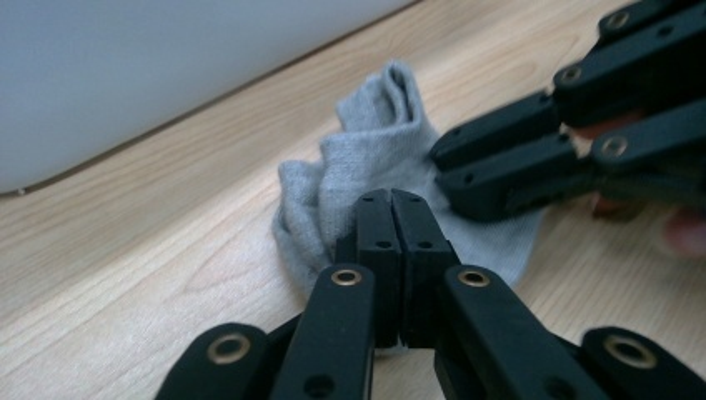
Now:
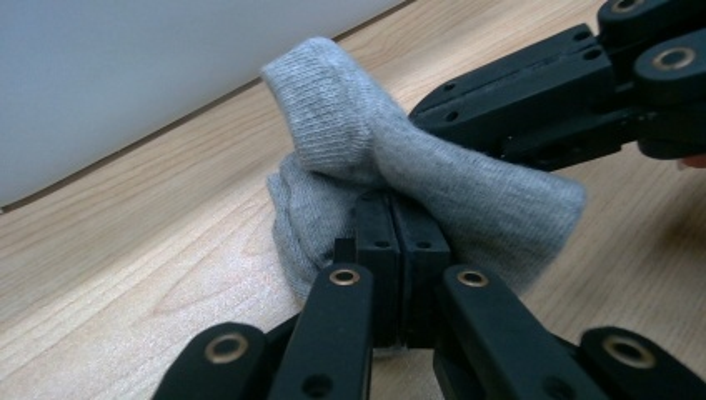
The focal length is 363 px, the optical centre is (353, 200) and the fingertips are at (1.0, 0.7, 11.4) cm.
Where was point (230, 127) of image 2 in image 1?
[247, 117]
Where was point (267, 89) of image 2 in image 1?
[281, 81]
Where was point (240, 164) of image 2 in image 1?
[260, 152]
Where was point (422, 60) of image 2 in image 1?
[427, 60]
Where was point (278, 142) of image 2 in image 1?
[295, 132]
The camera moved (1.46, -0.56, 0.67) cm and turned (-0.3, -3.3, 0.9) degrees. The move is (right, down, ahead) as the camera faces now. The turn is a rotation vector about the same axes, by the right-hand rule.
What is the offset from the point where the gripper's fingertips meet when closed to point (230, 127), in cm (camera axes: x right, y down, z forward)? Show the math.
In image 1: (247, 117)
Lens distortion: small
Without the rotation = (247, 117) rotated by (0.3, 3.3, -0.9) degrees = (268, 118)
Disparity in x = 268 - 230 = 38 px
Pixels from centre = 268 - 353 = -85 px
Depth = (focal length * move right - pixels from centre * move ahead) / disparity = (363 * 1.46 - (-85) * 0.67) / 38 = (529.98 - (-56.95)) / 38 = 586.93 / 38 = 15.4 cm
Right of the camera = (x - centre x) * depth / focal length = (230 - 353) * 15.4 / 363 = -5.2 cm
Down from the camera = (y - centre y) * depth / focal length = (127 - 200) * 15.4 / 363 = -3.1 cm
Offset = (right, down, depth) - fingertips = (-5.2, -3.1, 15.4) - (1.0, 0.7, 11.4) = (-6.2, -3.8, 4.0) cm
Would the fingertips close on that exact spot? no
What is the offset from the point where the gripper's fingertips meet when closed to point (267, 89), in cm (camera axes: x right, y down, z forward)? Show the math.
In image 1: (281, 81)
Lens distortion: small
Without the rotation = (281, 81) rotated by (0.3, 3.3, -0.9) degrees = (301, 81)
Disparity in x = 301 - 267 = 34 px
Pixels from centre = 301 - 353 = -52 px
Depth = (focal length * move right - pixels from centre * move ahead) / disparity = (363 * 1.46 - (-52) * 0.67) / 34 = (529.98 - (-34.84)) / 34 = 564.82 / 34 = 16.6 cm
Right of the camera = (x - centre x) * depth / focal length = (267 - 353) * 16.6 / 363 = -3.9 cm
Down from the camera = (y - centre y) * depth / focal length = (89 - 200) * 16.6 / 363 = -5.1 cm
Offset = (right, down, depth) - fingertips = (-3.9, -5.1, 16.6) - (1.0, 0.7, 11.4) = (-4.9, -5.8, 5.2) cm
Would the fingertips close on that exact spot? no
